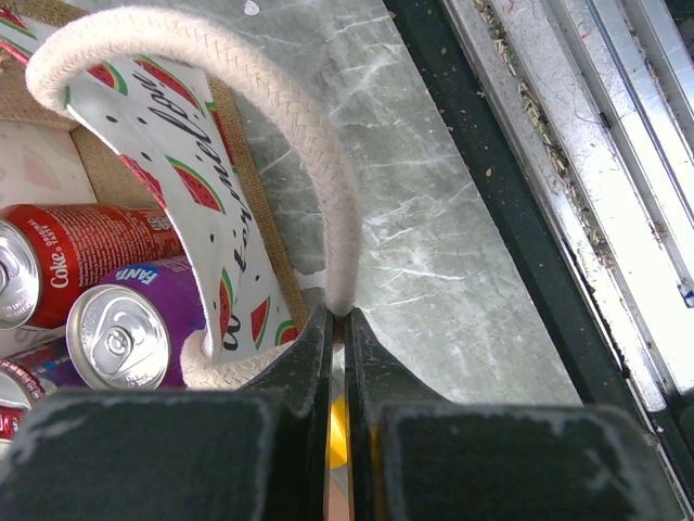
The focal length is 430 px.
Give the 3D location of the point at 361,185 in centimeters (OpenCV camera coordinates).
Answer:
(1.0, -4.9, 26.6)

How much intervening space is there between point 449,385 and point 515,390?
0.131ft

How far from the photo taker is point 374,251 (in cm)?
27.0

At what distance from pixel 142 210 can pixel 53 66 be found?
0.572 feet

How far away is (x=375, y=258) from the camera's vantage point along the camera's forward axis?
270 millimetres

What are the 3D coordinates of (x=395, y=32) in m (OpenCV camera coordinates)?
(0.029, -0.136, 0.248)

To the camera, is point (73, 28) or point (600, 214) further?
point (600, 214)

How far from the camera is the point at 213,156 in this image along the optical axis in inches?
8.43

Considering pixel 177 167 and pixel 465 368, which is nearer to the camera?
pixel 177 167

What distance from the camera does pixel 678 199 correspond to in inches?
8.83

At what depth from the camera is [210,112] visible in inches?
10.53

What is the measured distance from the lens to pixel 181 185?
0.515 feet

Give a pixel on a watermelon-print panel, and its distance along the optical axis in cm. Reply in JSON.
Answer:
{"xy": [206, 195], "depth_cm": 17.5}

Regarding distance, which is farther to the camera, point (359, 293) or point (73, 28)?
point (359, 293)

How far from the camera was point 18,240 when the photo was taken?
0.633ft

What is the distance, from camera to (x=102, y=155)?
0.997 ft

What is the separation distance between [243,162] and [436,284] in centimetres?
14.8

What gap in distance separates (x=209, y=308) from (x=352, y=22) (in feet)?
0.649
